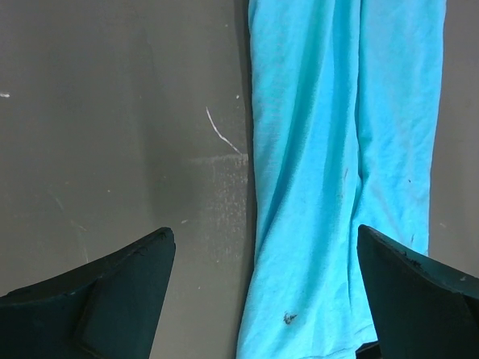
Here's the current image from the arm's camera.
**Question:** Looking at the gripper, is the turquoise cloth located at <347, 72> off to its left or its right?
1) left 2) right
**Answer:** 2

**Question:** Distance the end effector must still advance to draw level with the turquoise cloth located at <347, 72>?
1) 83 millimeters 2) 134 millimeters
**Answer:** 2

